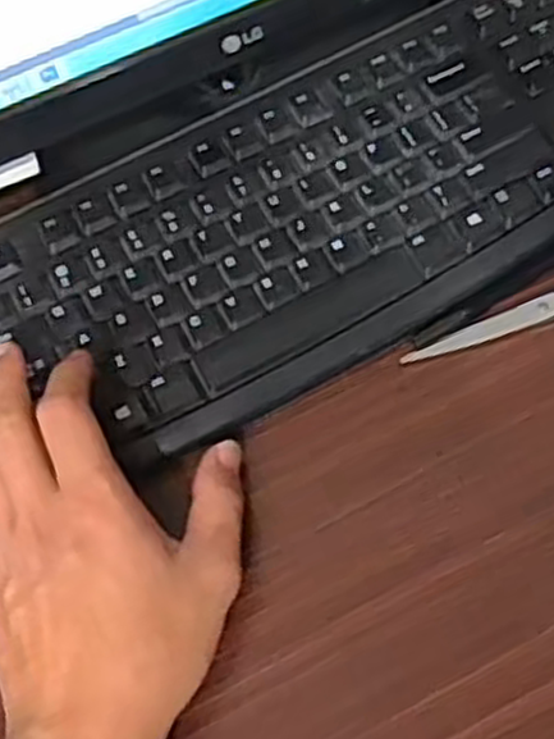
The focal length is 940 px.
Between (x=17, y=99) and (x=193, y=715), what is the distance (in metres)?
0.27

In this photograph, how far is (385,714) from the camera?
0.36m

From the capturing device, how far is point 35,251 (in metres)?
0.47

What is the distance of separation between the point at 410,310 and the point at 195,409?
109 mm

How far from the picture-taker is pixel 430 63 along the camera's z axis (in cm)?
48.8

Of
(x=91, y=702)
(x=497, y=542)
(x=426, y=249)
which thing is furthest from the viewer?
(x=426, y=249)

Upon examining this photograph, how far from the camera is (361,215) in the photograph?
456mm

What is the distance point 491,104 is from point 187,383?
8.20 inches

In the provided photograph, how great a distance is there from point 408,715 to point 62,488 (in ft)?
0.53

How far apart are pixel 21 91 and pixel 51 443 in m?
0.16

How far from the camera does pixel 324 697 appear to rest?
1.217 feet

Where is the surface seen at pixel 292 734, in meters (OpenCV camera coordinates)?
(0.006, 0.141, 0.365)

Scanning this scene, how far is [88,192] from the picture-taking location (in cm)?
47.6

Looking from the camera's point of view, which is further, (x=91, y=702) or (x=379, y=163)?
(x=379, y=163)

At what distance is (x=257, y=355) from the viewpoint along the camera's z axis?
43.7cm

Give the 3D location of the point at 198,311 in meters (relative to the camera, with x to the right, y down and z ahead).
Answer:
(-0.036, -0.027, 0.445)

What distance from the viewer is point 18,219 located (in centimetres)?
48.0

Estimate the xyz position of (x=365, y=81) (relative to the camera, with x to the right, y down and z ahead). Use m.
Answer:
(0.046, -0.150, 0.488)

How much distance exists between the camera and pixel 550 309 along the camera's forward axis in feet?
1.44

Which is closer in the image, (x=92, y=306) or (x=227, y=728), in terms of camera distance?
(x=227, y=728)

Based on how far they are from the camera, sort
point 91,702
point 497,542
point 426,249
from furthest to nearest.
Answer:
1. point 426,249
2. point 497,542
3. point 91,702

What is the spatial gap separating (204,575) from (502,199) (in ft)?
0.74

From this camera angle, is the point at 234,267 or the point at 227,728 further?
the point at 234,267
